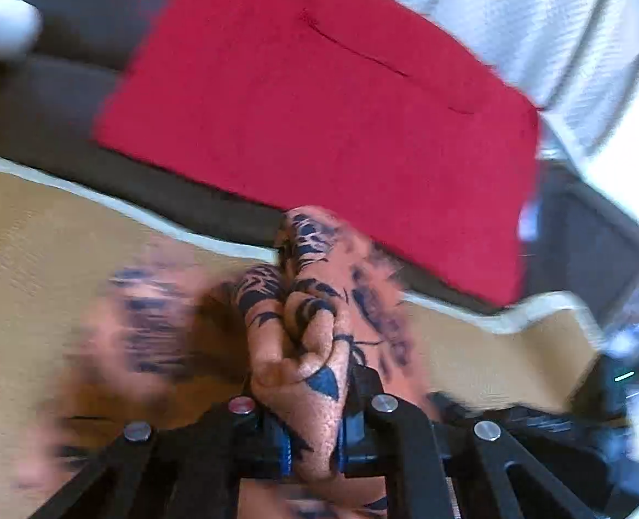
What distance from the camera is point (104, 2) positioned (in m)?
0.36

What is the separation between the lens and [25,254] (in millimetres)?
220

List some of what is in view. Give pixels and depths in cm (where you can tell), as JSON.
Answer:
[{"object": "orange floral cloth", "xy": [308, 331]}, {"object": "folded red garment", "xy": [319, 107], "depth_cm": 47.9}, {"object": "dark grey cushion", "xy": [78, 24], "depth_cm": 34.9}]

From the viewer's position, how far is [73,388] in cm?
16.5

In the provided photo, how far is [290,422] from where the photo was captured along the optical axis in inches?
2.87

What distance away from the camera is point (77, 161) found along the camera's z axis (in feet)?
1.18

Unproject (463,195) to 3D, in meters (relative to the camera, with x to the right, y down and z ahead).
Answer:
(0.272, -0.118, 0.587)

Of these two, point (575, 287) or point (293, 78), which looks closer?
point (293, 78)

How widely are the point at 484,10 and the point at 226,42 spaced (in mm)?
817

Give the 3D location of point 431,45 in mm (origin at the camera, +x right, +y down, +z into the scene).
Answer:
(227, -421, 545)

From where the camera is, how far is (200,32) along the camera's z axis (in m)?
0.40

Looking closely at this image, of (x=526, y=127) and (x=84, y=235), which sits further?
(x=526, y=127)

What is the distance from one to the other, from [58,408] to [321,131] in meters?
0.47

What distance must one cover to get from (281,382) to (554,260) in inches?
38.04

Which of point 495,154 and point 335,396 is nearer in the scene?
point 335,396

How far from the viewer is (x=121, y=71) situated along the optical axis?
375 mm

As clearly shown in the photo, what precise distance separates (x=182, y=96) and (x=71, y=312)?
0.33 m

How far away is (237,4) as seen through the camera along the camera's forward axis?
0.42 m
